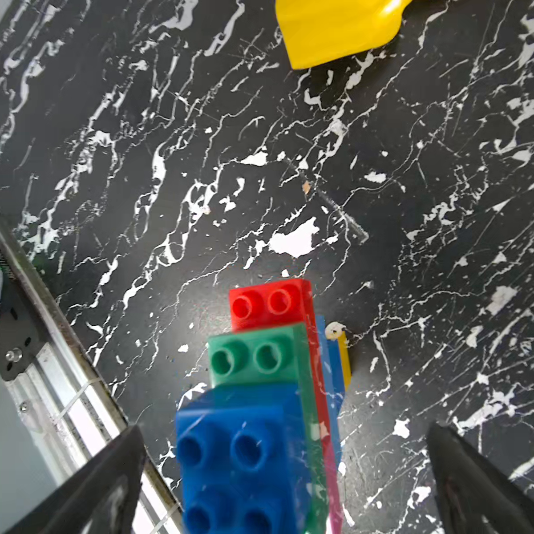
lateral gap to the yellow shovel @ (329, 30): Right by 27 mm.
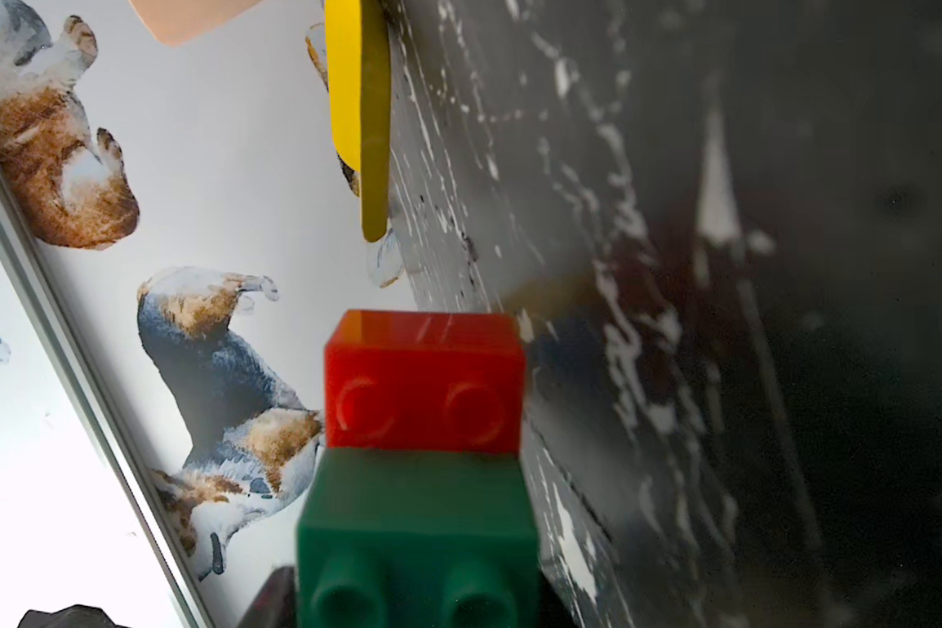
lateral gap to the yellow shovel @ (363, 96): Left by 17 mm.
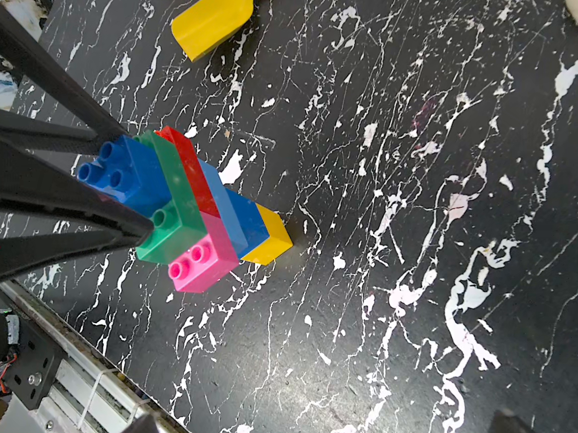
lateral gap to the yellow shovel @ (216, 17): Left by 125 mm.
